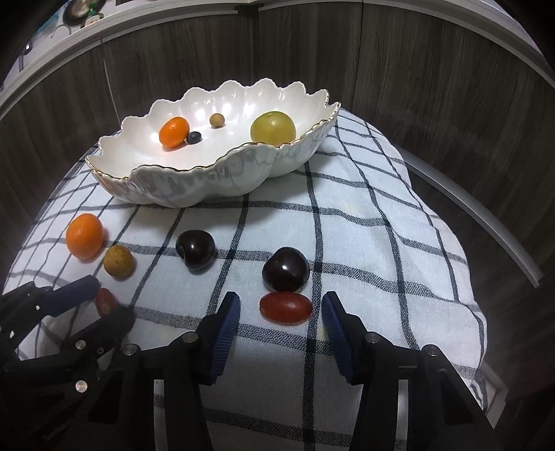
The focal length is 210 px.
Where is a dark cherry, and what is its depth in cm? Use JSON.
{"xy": [286, 271], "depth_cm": 11.8}
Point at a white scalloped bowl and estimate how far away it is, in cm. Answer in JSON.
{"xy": [195, 182], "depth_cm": 12.5}
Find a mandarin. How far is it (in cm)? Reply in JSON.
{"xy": [174, 132], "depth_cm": 22.9}
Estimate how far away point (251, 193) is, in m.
0.191
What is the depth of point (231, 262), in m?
0.145
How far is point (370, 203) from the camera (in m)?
0.172
